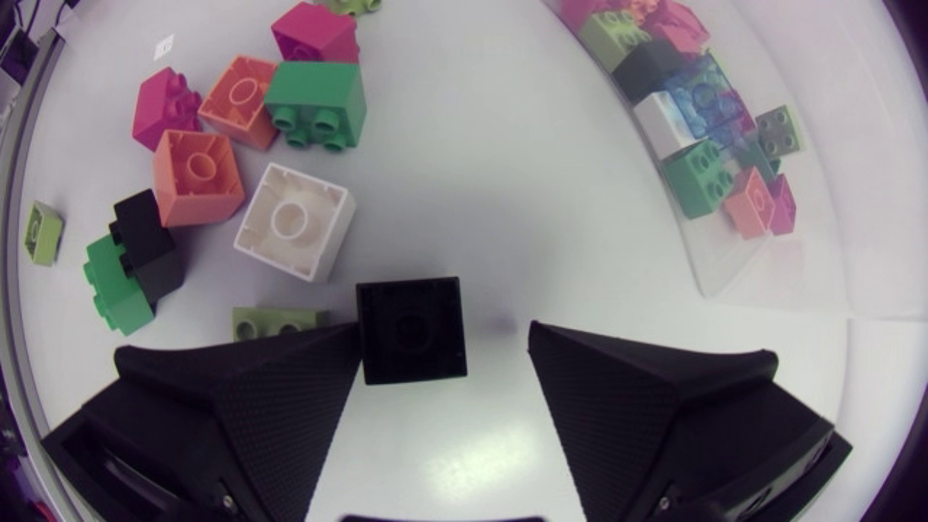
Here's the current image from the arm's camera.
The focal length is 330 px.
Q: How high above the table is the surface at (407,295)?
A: 1.8 centimeters
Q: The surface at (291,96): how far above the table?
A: 3.1 centimeters
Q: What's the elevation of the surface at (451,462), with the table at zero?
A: 0.0 centimeters
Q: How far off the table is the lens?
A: 12.2 centimeters
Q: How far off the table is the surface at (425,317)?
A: 1.9 centimeters
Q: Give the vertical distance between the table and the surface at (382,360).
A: 1.7 centimeters
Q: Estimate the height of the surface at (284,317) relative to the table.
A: 2.0 centimeters
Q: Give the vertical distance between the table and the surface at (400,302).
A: 1.8 centimeters
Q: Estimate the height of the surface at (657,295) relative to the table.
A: 0.0 centimeters
